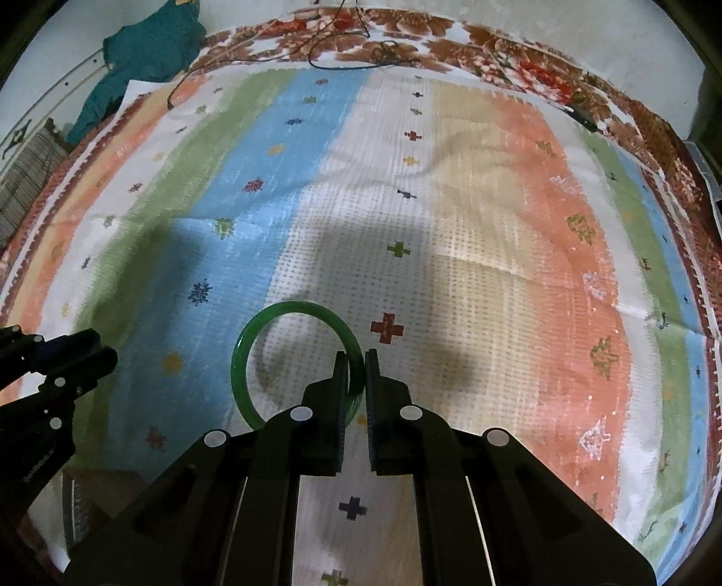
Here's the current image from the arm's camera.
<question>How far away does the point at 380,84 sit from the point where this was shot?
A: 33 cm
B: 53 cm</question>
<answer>A</answer>
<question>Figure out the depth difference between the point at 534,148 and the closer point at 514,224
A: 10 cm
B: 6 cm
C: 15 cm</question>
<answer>B</answer>
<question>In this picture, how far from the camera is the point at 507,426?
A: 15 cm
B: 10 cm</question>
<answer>A</answer>
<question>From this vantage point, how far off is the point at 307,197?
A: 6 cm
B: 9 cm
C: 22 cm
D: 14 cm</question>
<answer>C</answer>
